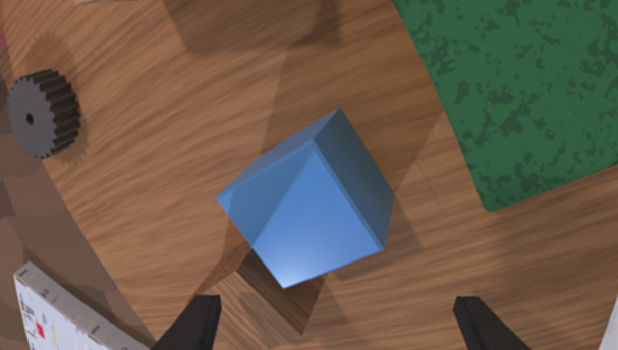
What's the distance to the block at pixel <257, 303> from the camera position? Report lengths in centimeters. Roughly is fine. ~14 cm
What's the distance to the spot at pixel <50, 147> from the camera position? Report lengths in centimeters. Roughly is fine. ~16 cm
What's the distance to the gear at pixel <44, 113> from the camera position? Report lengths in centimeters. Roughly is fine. ~15 cm
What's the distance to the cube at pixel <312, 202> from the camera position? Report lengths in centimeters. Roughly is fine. ~11 cm
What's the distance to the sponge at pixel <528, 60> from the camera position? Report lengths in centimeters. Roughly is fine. ~9 cm
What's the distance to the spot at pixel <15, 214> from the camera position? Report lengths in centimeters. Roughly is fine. ~22 cm
